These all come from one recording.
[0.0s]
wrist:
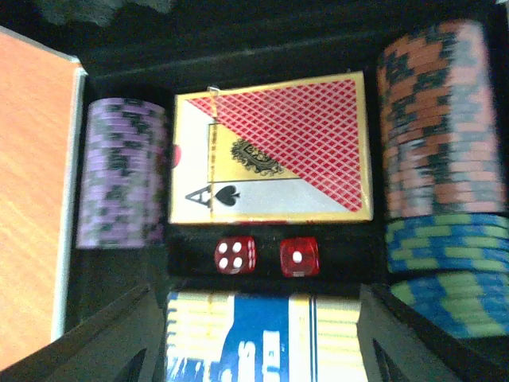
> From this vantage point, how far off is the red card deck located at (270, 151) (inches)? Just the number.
5.5
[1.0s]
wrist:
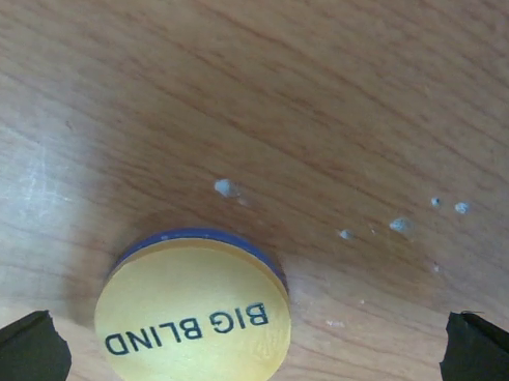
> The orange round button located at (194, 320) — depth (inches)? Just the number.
3.7
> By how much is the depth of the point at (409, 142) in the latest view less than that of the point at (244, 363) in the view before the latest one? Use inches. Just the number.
1.6
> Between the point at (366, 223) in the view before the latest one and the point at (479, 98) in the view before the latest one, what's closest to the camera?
point at (479, 98) in the view before the latest one
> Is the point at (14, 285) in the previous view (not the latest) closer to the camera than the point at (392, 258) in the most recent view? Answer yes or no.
no
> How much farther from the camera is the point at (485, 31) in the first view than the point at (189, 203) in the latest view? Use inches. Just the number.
0.8
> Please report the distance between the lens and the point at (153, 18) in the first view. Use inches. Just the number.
5.7
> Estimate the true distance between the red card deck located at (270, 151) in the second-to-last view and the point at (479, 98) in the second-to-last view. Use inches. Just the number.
3.1
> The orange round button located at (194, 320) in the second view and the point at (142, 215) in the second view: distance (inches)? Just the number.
1.1
